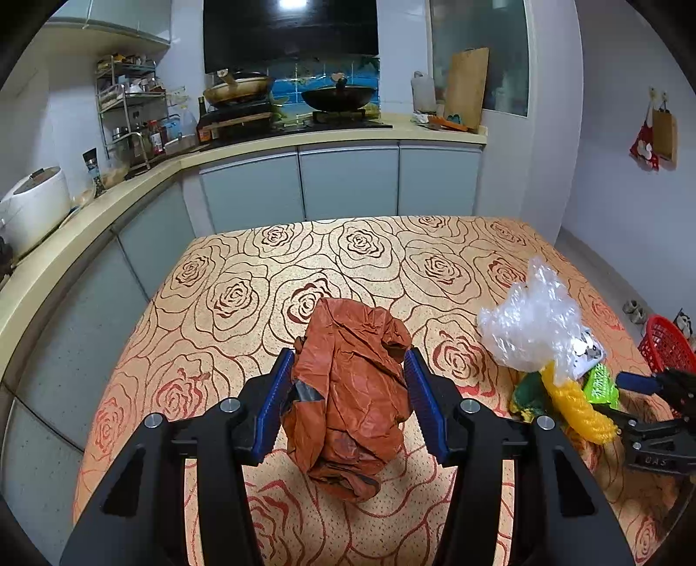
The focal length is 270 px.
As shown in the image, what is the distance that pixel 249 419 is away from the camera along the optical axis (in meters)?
0.070

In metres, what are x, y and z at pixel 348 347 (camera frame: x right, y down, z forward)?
(0.000, 0.025, 0.112)

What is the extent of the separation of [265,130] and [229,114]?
0.542 ft

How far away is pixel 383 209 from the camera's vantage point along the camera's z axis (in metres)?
1.012

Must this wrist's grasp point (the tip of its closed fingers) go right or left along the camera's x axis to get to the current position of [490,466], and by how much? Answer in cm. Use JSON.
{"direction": "right", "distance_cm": 3.5}

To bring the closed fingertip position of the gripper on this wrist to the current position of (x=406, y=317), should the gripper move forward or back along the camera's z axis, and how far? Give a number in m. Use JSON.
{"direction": "forward", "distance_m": 0.139}

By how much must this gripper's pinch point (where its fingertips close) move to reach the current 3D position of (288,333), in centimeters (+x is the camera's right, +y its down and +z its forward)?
(-5.8, 0.9, 12.8)

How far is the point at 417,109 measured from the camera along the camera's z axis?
120.1cm

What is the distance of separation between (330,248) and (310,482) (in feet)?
0.984

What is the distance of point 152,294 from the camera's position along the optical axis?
57.4cm

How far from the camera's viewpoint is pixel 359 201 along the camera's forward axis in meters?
0.974

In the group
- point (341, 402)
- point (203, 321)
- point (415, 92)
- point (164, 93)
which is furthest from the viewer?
point (415, 92)

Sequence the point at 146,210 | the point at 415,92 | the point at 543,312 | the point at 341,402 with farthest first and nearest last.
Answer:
the point at 415,92
the point at 146,210
the point at 543,312
the point at 341,402

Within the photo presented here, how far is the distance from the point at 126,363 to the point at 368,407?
0.952ft

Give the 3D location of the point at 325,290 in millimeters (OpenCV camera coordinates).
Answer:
(-25, 1, 308)

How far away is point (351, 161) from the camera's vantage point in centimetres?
87.4

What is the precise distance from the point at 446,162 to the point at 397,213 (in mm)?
295

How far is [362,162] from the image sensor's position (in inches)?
34.75

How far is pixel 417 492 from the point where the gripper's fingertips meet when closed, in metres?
0.113

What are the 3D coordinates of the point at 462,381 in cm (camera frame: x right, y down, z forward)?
(9.8, 7.9, 20.5)

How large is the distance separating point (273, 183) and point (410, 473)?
3.040 ft

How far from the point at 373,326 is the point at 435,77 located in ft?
5.194

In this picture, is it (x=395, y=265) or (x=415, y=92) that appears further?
(x=415, y=92)

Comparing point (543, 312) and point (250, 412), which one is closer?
point (250, 412)

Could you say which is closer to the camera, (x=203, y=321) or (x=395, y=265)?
(x=203, y=321)

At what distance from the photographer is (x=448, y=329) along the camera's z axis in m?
0.252

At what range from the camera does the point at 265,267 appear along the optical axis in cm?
35.0
